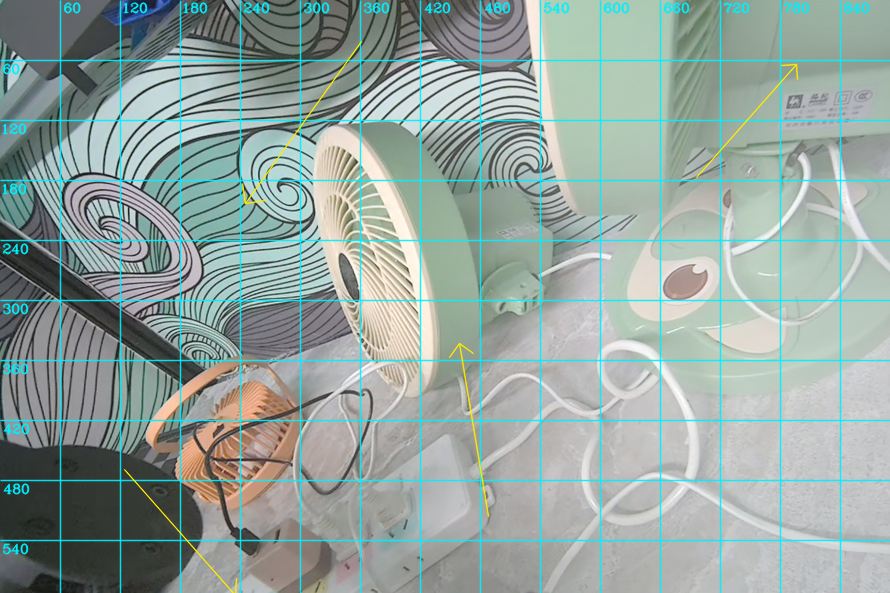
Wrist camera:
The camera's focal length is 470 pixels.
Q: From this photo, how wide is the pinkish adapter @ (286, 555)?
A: About 5.3 cm
